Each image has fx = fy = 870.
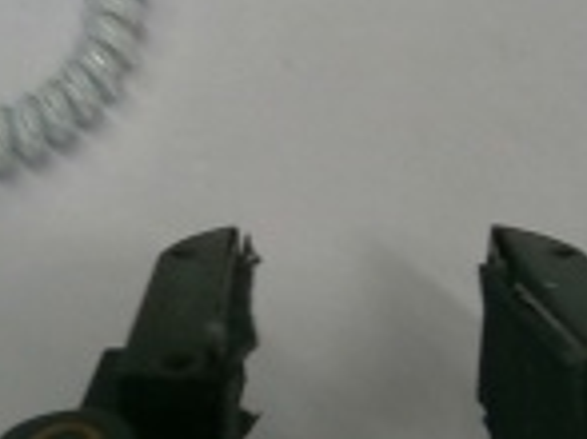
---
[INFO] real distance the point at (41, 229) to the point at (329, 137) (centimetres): 4.7
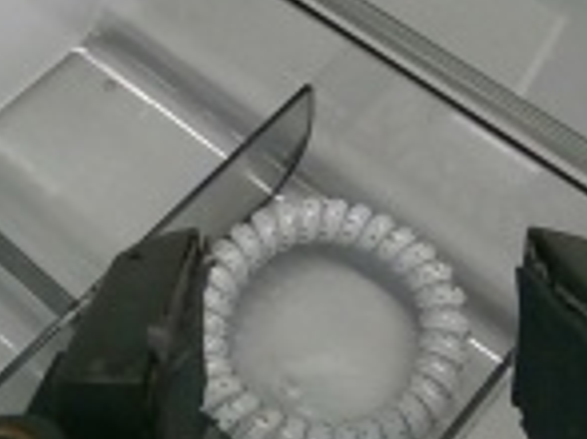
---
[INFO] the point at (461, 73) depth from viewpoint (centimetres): 14.0
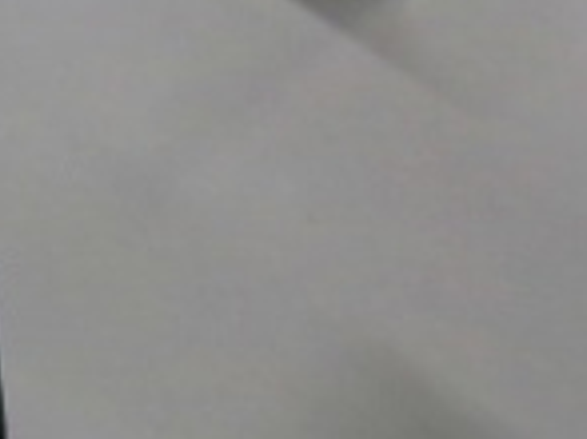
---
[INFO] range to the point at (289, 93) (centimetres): 17.1
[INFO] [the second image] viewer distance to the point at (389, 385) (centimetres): 15.8
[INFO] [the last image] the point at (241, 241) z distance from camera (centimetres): 15.8
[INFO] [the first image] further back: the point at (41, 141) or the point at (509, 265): point at (41, 141)
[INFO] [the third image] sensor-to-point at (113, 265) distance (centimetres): 15.6
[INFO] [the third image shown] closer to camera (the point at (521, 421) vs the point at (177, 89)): point at (521, 421)
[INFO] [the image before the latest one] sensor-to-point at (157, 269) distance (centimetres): 9.2
